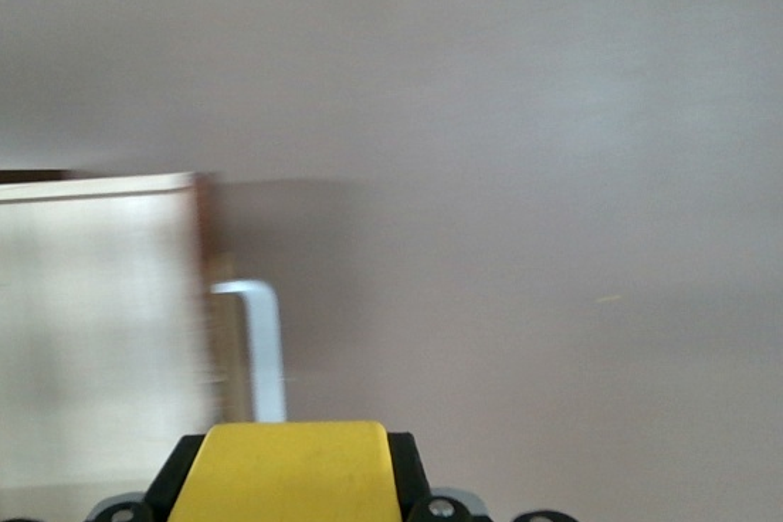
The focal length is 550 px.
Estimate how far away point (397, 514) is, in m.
0.113
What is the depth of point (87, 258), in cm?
39.2
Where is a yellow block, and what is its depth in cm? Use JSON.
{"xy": [287, 509], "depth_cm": 11.4}
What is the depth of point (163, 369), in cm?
40.2
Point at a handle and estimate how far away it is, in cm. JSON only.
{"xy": [261, 304], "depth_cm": 40.6}
